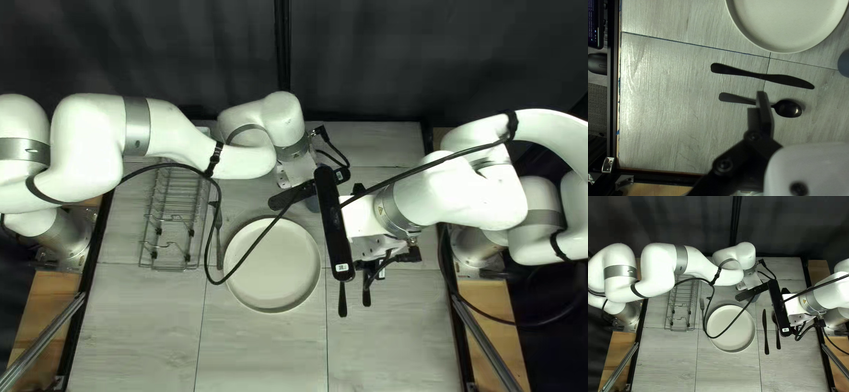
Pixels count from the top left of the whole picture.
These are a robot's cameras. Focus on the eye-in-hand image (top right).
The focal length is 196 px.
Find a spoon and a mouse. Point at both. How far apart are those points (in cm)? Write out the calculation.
Spoon: at (788, 108), depth ~ 45.7 cm
Mouse: at (595, 63), depth ~ 82.0 cm
Gap across the image ~ 74.2 cm
Depth gap = 82.0 - 45.7 = 36.3 cm
Total distance = sqrt(gap across the image**2 + depth gap**2) = sqrt(74.2**2 + 36.3**2) = 82.6 cm
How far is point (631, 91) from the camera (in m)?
0.414
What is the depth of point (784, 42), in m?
0.416
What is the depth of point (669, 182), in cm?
46.1
